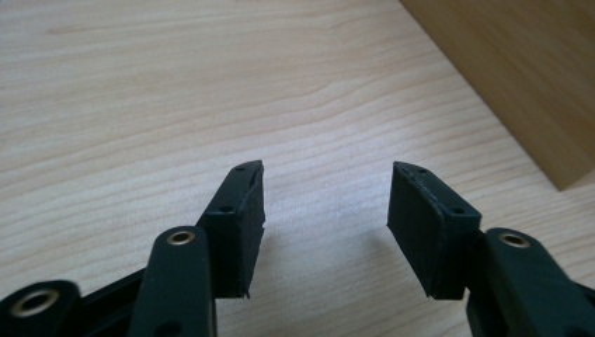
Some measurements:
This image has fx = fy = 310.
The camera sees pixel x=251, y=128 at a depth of 14.3cm.
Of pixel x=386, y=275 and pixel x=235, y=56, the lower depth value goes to pixel x=386, y=275.
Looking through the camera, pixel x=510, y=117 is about 13.7cm away.
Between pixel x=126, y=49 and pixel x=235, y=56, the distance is 6.5cm.
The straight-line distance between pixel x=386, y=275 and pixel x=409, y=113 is 7.9cm.
